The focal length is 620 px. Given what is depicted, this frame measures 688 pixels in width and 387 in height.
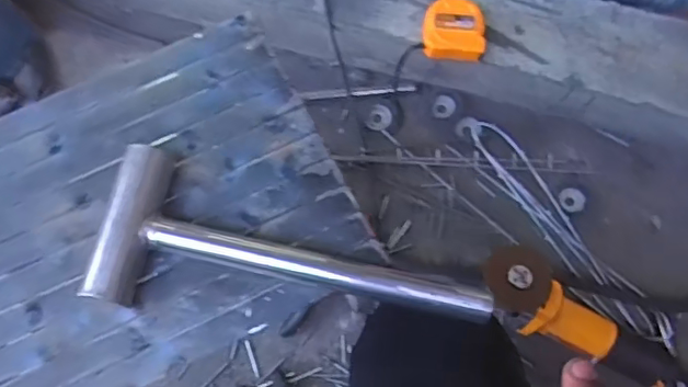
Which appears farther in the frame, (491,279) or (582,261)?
(582,261)

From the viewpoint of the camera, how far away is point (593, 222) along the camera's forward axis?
908mm

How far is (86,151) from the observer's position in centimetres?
51.2

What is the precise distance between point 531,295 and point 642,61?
0.360 metres

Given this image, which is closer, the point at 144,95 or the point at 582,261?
the point at 144,95

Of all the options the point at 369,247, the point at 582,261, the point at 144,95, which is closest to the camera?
the point at 369,247

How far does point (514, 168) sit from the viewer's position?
902 mm

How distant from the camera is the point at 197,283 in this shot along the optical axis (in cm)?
47.5

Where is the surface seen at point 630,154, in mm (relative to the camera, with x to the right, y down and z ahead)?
(412, -53, 906)

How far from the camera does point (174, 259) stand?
19.15 inches

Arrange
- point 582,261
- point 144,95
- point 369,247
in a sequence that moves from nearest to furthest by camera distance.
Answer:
1. point 369,247
2. point 144,95
3. point 582,261

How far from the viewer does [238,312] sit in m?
0.465

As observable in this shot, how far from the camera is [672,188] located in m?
0.890

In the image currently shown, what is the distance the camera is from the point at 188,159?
509mm

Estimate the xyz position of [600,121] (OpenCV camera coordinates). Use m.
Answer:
(0.363, -0.099, 0.896)

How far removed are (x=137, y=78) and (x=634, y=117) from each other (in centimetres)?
67.5

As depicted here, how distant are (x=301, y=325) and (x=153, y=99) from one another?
425mm

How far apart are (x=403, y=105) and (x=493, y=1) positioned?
0.187 m

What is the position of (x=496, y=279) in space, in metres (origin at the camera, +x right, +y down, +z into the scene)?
(0.190, 0.109, 0.768)

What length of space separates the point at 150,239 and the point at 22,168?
13.5 cm

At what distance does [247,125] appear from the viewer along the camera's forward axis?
0.522m

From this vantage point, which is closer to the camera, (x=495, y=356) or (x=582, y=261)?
(x=495, y=356)

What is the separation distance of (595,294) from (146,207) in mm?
644
